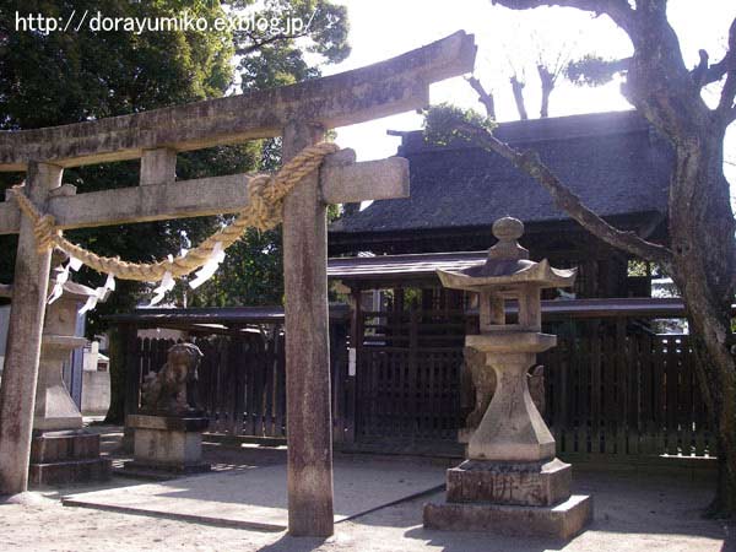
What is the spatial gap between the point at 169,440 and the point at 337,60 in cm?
1332

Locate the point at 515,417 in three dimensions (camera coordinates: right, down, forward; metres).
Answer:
(1.28, 1.23, 6.80)

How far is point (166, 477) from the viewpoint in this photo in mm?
9844

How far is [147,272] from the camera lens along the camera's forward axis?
641cm

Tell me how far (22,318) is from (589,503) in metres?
5.43

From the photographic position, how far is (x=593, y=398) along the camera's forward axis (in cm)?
1057

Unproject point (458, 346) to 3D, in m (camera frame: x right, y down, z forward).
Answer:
(1.47, 1.15, 12.76)

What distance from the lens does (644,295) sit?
53.1ft

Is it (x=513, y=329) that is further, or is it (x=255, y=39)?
(x=255, y=39)

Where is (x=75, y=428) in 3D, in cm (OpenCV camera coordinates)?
(-347, 181, 932)

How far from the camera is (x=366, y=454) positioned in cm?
1151

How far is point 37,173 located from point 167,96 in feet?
25.4

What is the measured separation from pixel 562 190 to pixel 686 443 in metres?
3.94

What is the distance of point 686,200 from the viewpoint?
25.2 ft

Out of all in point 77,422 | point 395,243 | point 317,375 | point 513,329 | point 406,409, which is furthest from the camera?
point 395,243

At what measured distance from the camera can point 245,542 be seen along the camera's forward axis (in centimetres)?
583

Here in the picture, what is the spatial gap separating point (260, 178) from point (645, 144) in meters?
13.7

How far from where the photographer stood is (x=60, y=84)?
1295 cm

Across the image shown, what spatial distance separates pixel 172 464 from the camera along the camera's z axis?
400 inches

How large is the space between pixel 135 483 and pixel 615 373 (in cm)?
636

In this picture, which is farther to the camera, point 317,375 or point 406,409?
point 406,409

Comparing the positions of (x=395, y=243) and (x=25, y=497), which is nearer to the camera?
(x=25, y=497)

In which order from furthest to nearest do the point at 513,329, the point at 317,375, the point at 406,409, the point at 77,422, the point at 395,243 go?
the point at 395,243, the point at 406,409, the point at 77,422, the point at 513,329, the point at 317,375
